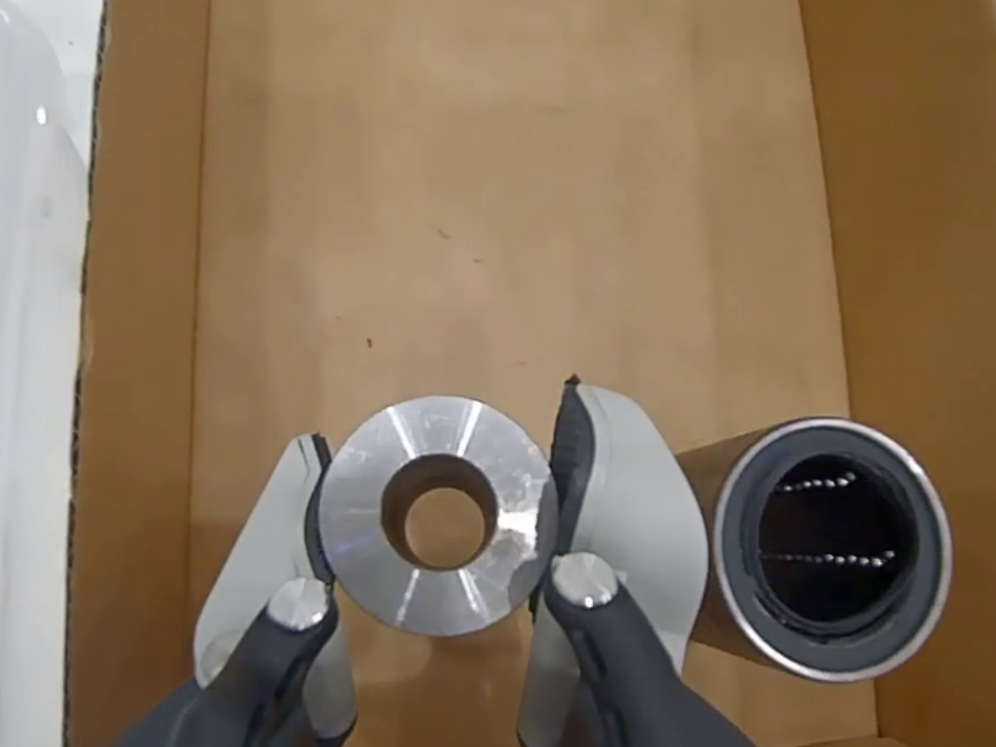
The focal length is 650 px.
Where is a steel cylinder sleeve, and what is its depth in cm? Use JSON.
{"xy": [830, 540], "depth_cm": 14.1}
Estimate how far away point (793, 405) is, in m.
0.20
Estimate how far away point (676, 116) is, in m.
0.21
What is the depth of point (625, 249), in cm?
20.1
